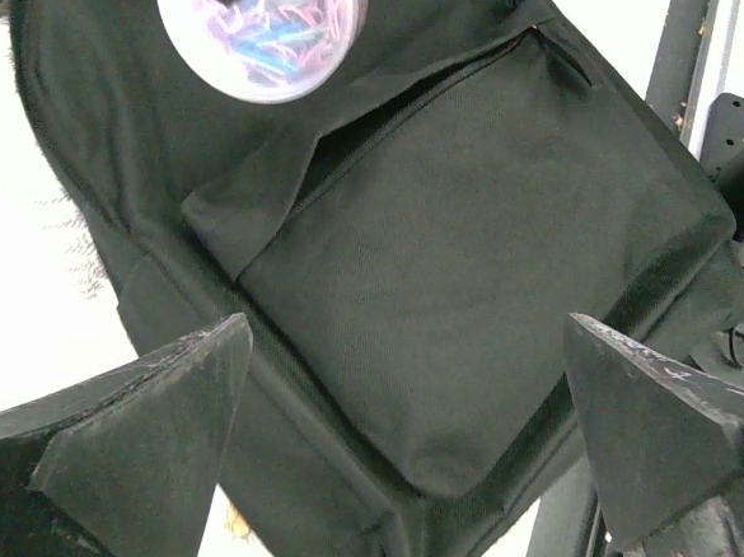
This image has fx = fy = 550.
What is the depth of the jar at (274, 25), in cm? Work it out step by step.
Real span ≈ 5.8 cm
Endpoints: (162, 24), (361, 26)
Apparent span = √((361 - 162)² + (26 - 24)²) = 199 px
Distance = focal length × real span / apparent span = 550 × 5.8 / 199 = 16.0 cm
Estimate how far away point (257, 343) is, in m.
0.245
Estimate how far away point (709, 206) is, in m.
0.311
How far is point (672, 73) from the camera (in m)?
0.465
